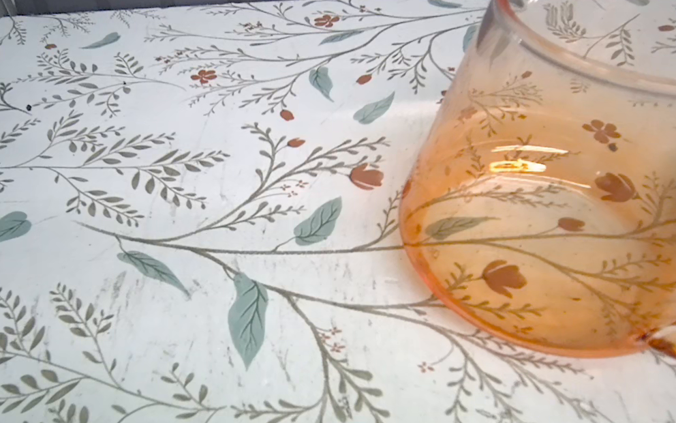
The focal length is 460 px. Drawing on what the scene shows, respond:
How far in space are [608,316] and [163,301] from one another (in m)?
0.150

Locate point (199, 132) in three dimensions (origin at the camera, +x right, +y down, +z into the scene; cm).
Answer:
(-7.6, -3.9, 24.9)

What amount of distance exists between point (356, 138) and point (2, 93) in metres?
0.225

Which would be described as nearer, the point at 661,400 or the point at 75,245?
the point at 661,400

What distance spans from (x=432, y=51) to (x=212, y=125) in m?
0.138

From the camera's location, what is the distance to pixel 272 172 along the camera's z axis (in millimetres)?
227

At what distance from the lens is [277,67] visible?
0.291m

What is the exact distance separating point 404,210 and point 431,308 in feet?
0.129

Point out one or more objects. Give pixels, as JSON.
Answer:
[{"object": "orange glass jug", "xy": [604, 165]}]

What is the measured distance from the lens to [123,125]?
0.253m

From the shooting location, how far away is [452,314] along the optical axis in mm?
175

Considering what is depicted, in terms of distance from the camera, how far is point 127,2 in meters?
0.396

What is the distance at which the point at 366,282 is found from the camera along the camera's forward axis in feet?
0.600

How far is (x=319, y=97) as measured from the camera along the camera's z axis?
0.886 ft

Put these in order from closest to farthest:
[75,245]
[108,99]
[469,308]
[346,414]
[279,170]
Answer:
[346,414], [469,308], [75,245], [279,170], [108,99]

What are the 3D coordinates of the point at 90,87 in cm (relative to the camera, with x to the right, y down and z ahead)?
(-15.4, -7.1, 27.9)

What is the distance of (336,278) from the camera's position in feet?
0.603

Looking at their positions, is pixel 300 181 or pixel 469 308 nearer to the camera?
pixel 469 308
